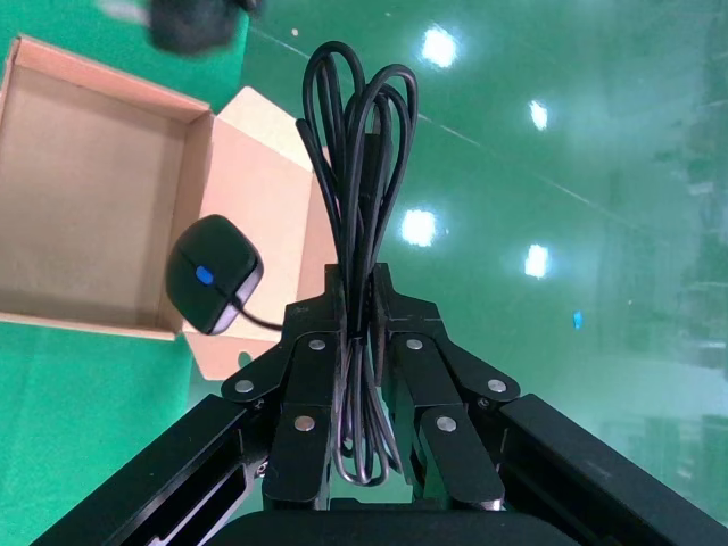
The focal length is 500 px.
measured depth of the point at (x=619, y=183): 1.21 m
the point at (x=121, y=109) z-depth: 0.47 m
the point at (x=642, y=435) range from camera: 1.26 m
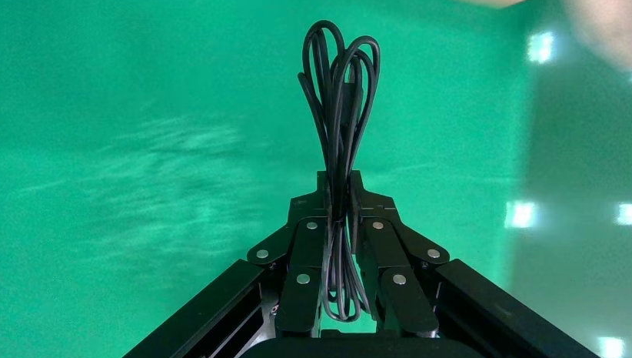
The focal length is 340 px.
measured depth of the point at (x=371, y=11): 0.29 m
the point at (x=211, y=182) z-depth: 0.27 m
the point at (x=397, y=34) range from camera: 0.30 m
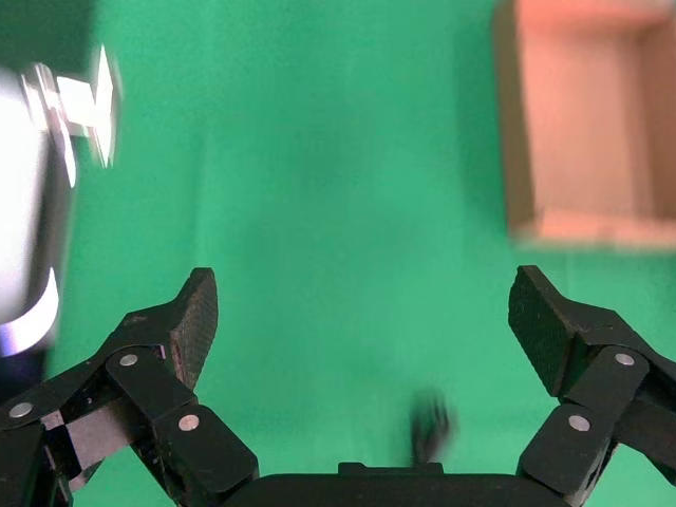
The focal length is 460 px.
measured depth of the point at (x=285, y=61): 0.39 m
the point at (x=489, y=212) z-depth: 0.41 m
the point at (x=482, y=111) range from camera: 0.42 m
